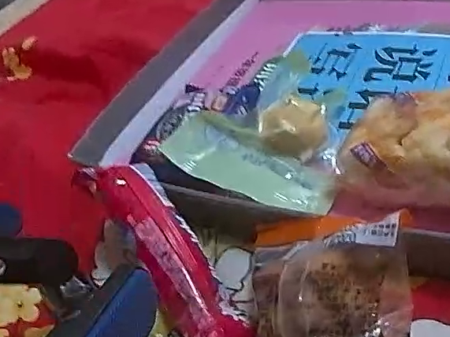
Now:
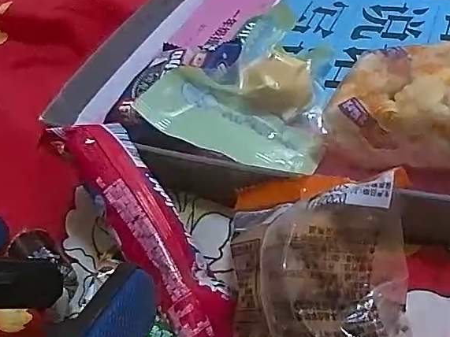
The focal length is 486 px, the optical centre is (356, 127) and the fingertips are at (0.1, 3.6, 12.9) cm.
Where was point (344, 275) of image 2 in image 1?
[354, 306]
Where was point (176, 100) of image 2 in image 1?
[199, 142]
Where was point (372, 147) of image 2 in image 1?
[382, 188]
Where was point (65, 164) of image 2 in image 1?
[94, 201]
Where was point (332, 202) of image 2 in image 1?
[343, 242]
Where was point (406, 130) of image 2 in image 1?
[412, 172]
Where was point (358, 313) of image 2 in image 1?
out of view
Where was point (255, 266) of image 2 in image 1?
[274, 298]
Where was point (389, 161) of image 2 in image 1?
[397, 201]
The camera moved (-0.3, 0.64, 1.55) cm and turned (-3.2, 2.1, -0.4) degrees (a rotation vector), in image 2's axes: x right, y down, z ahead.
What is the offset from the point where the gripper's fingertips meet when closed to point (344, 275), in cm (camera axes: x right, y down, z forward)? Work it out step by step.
In image 1: (354, 306)
Lens distortion: small
Corrected for the turn = (354, 306) rotated by (3.2, -2.1, 0.4) degrees = (335, 276)
Shift in x = 335 - 344 = -9 px, too small to triangulate
Depth by eye ~ 13.3 cm
Right of the camera ~ -0.4 cm
Down from the camera ~ 4.2 cm
From the fingertips = (right, down, depth) - fingertips = (-0.4, 4.2, 13.3) - (0.1, 3.6, 12.9) = (-0.5, 0.6, 0.4) cm
If I closed now, would that point be between the fingertips? yes
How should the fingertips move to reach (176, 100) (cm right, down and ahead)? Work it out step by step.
In image 1: (199, 142)
Lens distortion: too large to triangulate
Depth by eye ~ 19.7 cm
Right of the camera ~ -7.7 cm
Down from the camera ~ -1.2 cm
From the fingertips = (right, down, depth) - fingertips = (-7.7, -1.2, 19.7) - (0.1, 3.6, 12.9) = (-7.8, -4.8, 6.8) cm
If I closed now, would that point be between the fingertips? no
